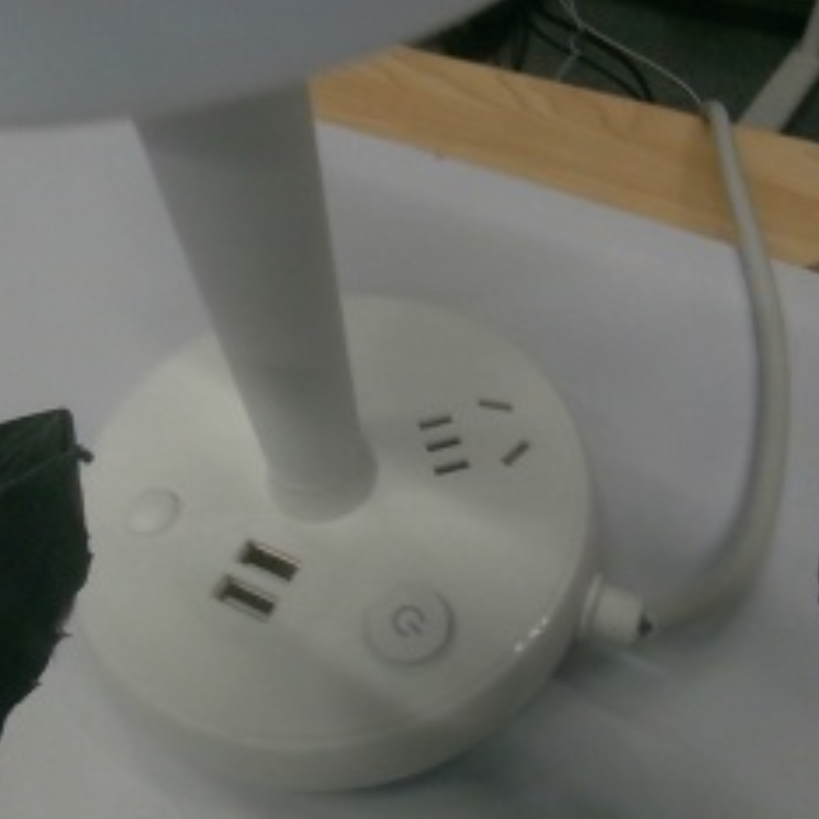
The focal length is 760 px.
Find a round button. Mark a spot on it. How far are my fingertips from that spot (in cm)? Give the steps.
Where the fingertips would meet: at (433, 442), depth ≈ 11.2 cm
Round button: at (407, 617), depth ≈ 14.6 cm
Forward = object depth − fingertip depth = 14.6 − 11.2 = 3.4 cm
Right of the fingertips ≈ -0.2 cm
Down from the fingertips ≈ 3.6 cm
Distance = √(forward² + right² + down²) = √(3.4² + (-0.2)² + 3.6²) = 5.0 cm
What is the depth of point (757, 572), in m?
0.176
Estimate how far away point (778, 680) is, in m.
0.161
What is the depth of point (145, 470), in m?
0.175
